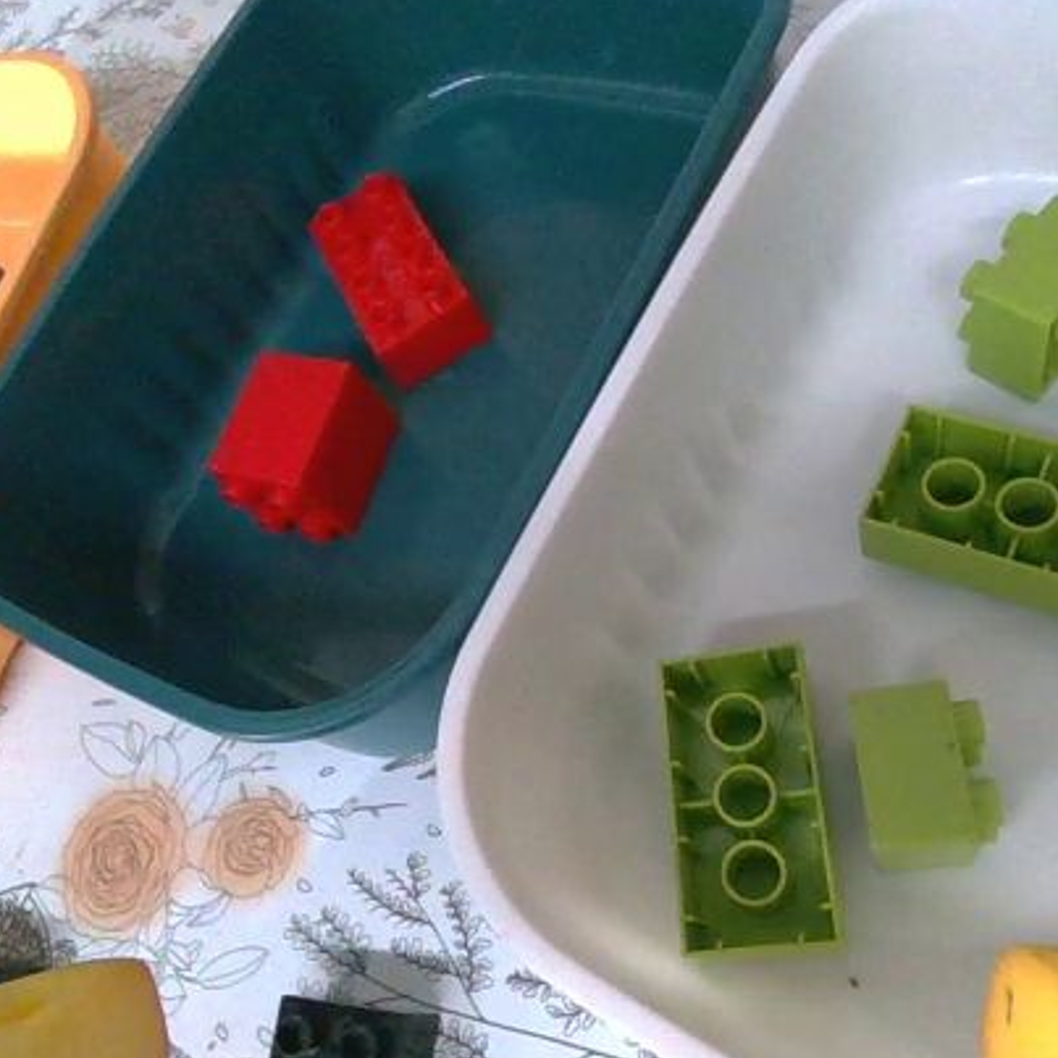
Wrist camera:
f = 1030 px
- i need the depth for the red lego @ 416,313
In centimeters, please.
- ~29.2 cm
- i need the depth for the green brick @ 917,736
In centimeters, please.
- ~19.8 cm
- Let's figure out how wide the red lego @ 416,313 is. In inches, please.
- ~1.2 in
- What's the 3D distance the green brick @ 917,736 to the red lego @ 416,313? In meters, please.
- ~0.182 m
